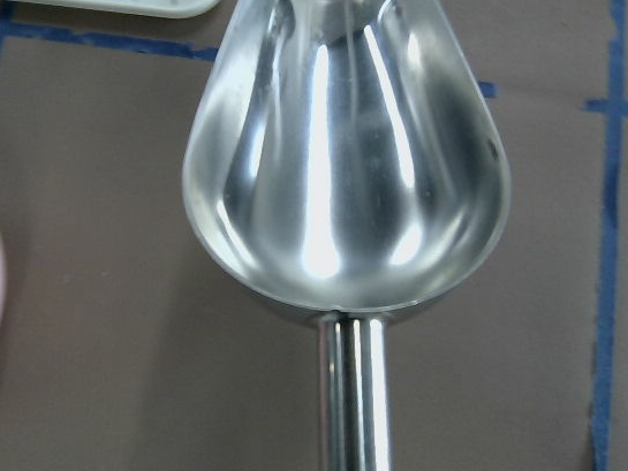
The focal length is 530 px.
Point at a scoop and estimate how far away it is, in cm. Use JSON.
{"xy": [347, 175], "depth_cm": 17.4}
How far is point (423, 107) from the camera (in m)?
0.18
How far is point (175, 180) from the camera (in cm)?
32.6
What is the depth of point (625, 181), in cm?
31.7
